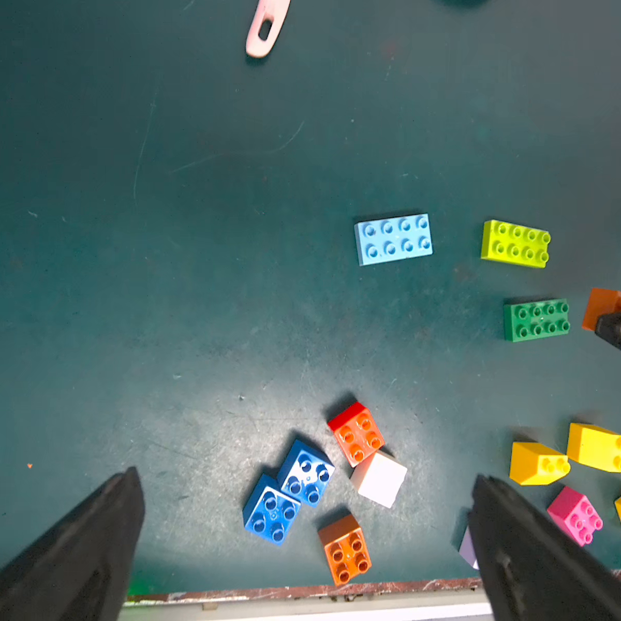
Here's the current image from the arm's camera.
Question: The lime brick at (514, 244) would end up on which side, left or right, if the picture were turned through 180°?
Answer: Left.

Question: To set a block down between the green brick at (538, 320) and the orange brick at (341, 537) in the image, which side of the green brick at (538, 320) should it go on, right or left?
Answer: Left.

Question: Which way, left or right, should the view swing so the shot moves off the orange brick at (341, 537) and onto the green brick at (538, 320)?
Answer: Right.

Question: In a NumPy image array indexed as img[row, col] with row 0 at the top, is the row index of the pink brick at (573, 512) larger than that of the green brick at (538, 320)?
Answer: Yes.

